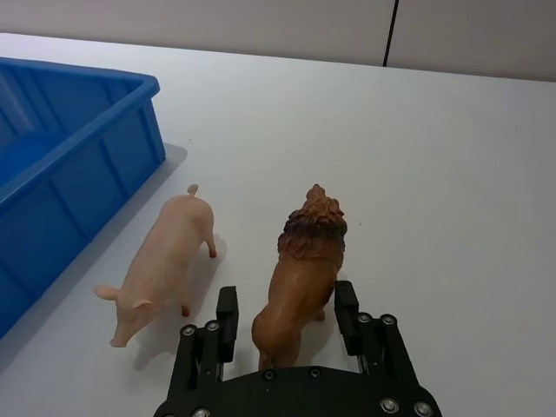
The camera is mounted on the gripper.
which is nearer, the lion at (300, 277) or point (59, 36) The lion at (300, 277)
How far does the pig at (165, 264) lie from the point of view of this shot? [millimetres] 173 millimetres
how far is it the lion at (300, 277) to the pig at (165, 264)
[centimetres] 6.9 centimetres
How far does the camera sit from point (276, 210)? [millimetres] 263 millimetres
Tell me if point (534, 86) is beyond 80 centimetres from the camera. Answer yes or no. No
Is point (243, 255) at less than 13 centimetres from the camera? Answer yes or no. No
